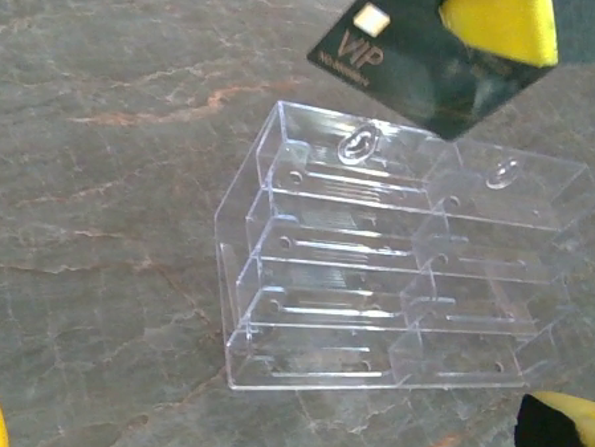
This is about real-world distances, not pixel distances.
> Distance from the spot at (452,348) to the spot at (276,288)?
~141 millimeters
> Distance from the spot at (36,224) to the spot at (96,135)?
~71 millimeters
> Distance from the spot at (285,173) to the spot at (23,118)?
~163 millimeters
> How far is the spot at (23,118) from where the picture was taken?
~286 millimeters
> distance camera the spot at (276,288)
~250 millimeters
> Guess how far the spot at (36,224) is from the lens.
~256 millimeters
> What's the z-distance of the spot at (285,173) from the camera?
~241 millimeters
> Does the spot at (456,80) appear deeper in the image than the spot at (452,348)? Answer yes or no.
No
